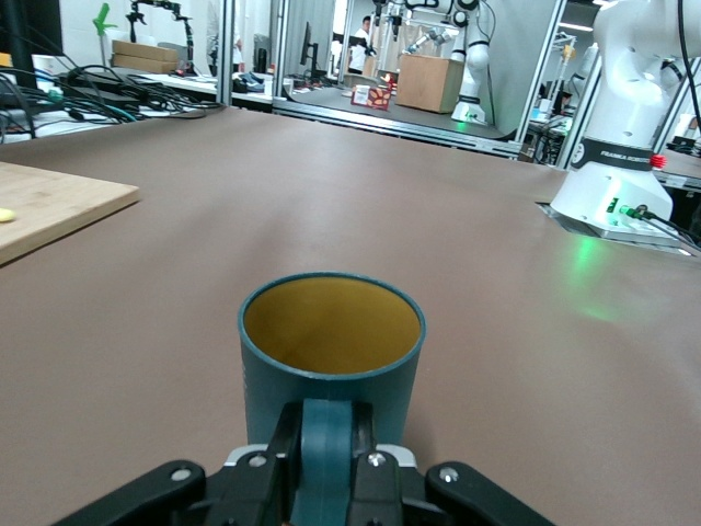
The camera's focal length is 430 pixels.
**Question:** Estimate how far the spot at (239, 503) lies from the spot at (229, 299) in the physical scene. Measure in centimeters. Tell me briefly.
**Answer:** Straight line: 28.1 cm.

**Question:** The cup @ (332, 351) is how far from the camera in centimeters? Tell me briefly.
**Answer:** 20.8 cm.

**Question:** If I'm looking through this camera, how far away is the teal handle @ (326, 443) in centimeters? Tell me briefly.
**Answer:** About 13.0 cm.

**Question:** How far into the scene is the spot at (229, 299), counting from the camera in centimeters? Tell me briefly.
**Answer:** 36.0 cm, roughly.

**Question:** Between the teal handle @ (326, 443) and the cup @ (332, 351), what's the distance in centimeters? Tell me briefly.
**Answer:** The distance is about 8.0 cm.

**Question:** In this picture, how far from the camera is the spot at (555, 356) in centimeters? Tell me briefly.
**Answer:** I'd estimate 36.2 cm.

